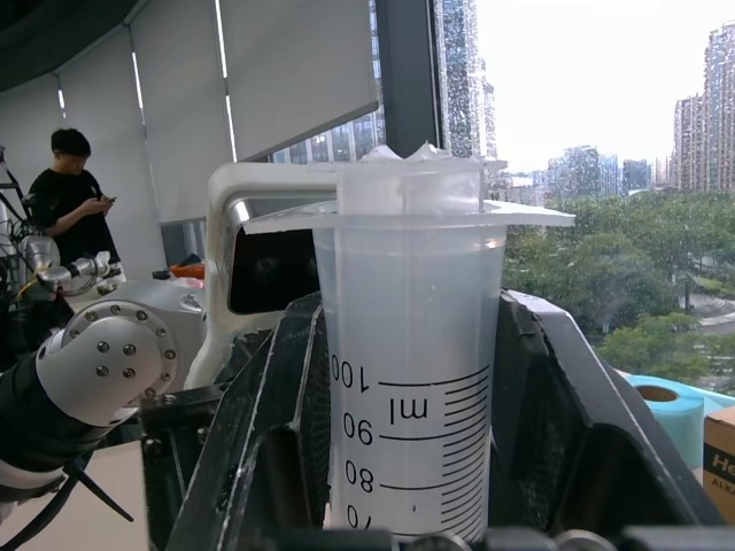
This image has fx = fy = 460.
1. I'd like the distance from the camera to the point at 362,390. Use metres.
0.080
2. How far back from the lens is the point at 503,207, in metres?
0.081
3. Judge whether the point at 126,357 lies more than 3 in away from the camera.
yes
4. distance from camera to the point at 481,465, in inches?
3.5
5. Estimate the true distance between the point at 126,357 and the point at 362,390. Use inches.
6.7
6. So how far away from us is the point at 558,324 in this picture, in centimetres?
7.4
